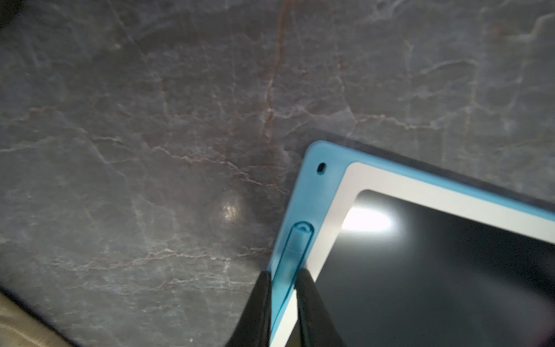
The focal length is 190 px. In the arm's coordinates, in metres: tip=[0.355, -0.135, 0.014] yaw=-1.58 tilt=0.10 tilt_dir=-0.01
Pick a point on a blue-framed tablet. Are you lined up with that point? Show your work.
Blue-framed tablet: at (426, 256)
Spot straight below the gripper: (278, 280)
Error right in the picture ≈ 0.066 m
Error up in the picture ≈ 0.018 m
Picture right, in the arm's axes = (cos(yaw), sin(yaw)) = (cos(-1.58), sin(-1.58)) = (-0.009, -1.000)
Picture up, in the arm's axes = (-sin(yaw), cos(yaw)) = (1.000, -0.009)
Move = error right × picture right + error up × picture up = 0.066 × (-0.009, -1.000) + 0.018 × (1.000, -0.009) = (0.017, -0.066) m
New position = tip + move = (0.355, -0.135) + (0.017, -0.066) = (0.372, -0.201) m
Length of the move = √(0.017² + (-0.066)²) = 0.068 m
Lined up (within 0.02 m)? 0.068 ≥ 0.02, so no
